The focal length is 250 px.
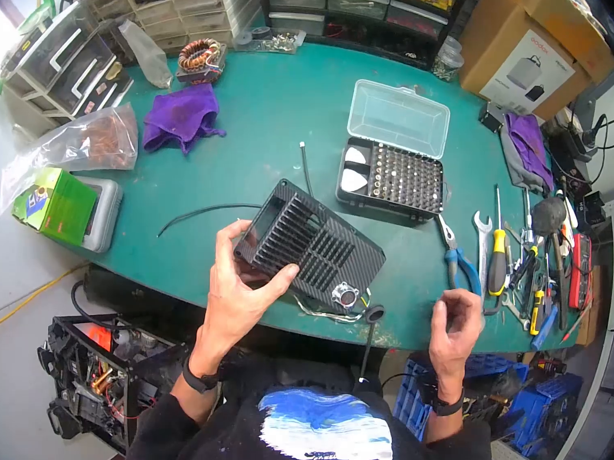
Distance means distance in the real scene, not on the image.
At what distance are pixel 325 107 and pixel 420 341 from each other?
41.1 centimetres

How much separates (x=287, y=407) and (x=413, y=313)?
221mm

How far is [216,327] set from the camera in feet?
0.855

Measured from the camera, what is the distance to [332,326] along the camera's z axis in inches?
12.89

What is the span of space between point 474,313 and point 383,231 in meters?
0.176

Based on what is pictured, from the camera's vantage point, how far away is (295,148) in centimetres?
37.5

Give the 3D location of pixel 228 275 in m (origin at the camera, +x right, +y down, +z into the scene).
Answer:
(-0.084, 0.048, 0.256)

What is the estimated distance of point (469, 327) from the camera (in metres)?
0.251

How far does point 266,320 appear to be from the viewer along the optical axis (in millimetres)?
328

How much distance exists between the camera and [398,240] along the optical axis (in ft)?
1.153

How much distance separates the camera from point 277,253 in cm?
25.8

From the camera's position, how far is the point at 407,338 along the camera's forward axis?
0.327 m

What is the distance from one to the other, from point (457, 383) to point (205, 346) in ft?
1.194

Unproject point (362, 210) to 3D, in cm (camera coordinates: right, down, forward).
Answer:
(8.0, -2.8, 35.6)

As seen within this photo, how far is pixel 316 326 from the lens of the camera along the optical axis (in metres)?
0.328

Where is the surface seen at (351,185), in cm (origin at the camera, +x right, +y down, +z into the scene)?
(6.0, -6.1, 33.0)

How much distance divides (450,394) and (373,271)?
0.793 ft
